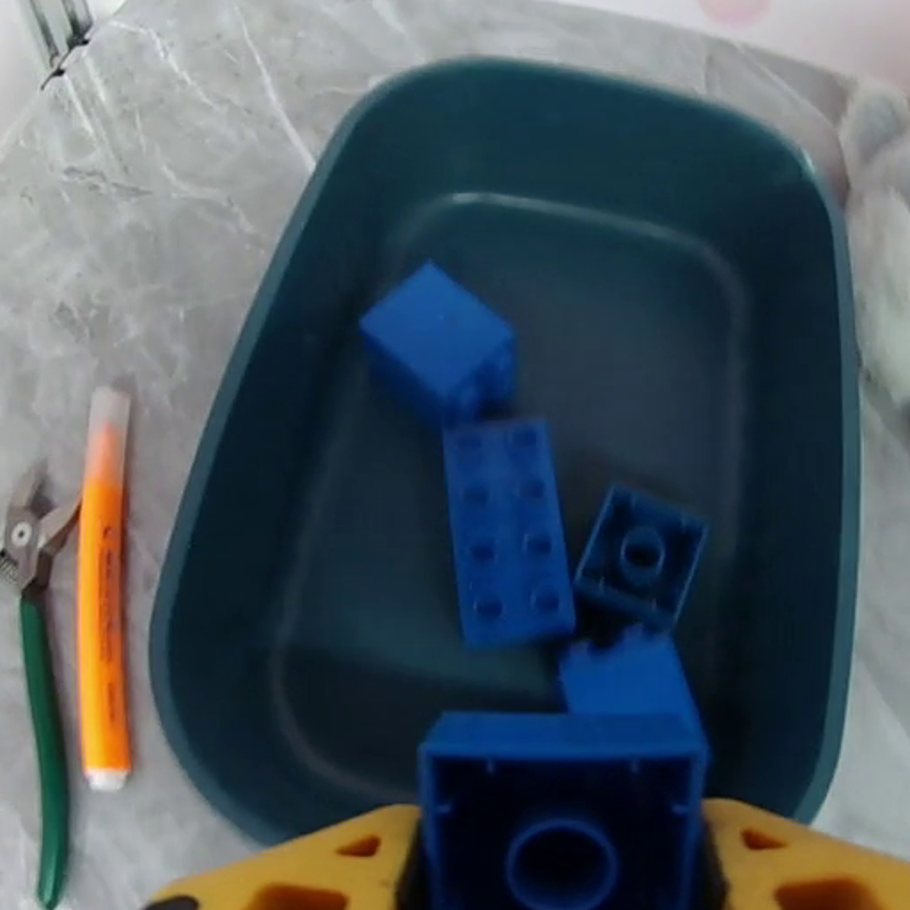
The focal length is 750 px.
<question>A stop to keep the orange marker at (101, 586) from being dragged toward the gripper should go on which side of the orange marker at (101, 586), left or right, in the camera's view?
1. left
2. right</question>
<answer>2.</answer>
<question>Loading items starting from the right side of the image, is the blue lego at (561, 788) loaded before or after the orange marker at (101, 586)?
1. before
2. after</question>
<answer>1.</answer>
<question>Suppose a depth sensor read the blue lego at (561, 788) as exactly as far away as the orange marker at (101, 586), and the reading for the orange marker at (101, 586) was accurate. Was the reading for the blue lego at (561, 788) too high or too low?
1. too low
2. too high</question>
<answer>2.</answer>
